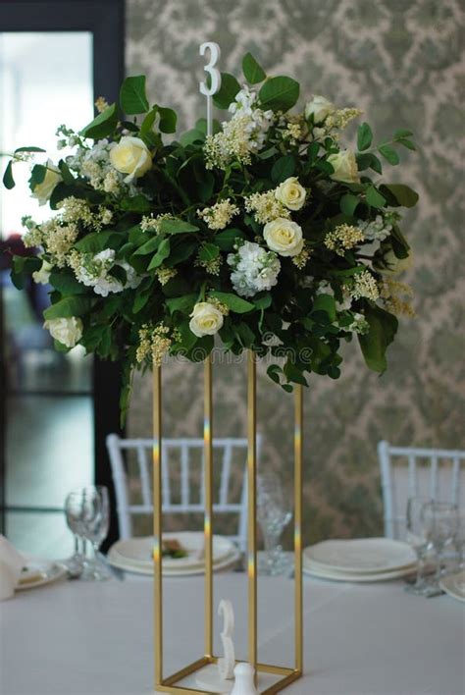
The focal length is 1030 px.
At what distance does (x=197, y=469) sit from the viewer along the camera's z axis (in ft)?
13.4

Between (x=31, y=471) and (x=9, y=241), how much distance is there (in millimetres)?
1502

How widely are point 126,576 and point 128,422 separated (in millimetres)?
1622

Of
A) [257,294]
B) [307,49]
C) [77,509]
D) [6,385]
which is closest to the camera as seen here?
[257,294]

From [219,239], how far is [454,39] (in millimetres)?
2761

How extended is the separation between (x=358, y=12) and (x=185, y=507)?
6.63ft

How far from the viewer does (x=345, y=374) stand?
404 cm

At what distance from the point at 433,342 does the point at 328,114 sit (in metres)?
2.49

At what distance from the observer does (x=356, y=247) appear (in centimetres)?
169

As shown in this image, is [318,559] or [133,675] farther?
[318,559]

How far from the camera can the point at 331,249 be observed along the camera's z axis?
1592 mm

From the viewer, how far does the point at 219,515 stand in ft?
13.5

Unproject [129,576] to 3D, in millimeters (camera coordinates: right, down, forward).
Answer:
(-250, 553, 2490)

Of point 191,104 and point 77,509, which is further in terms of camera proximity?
point 191,104

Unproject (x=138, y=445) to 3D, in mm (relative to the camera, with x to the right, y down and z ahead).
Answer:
(-297, 310, 3271)

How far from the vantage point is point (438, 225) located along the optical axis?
4.02m

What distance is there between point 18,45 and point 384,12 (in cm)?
148

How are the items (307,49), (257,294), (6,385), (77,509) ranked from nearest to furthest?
1. (257,294)
2. (77,509)
3. (307,49)
4. (6,385)

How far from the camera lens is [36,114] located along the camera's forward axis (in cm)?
425

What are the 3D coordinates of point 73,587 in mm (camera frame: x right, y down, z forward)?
(-364, 547, 2354)

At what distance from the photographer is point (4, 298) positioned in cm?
459

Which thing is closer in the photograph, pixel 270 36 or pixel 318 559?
pixel 318 559

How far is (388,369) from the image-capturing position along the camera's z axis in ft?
13.2
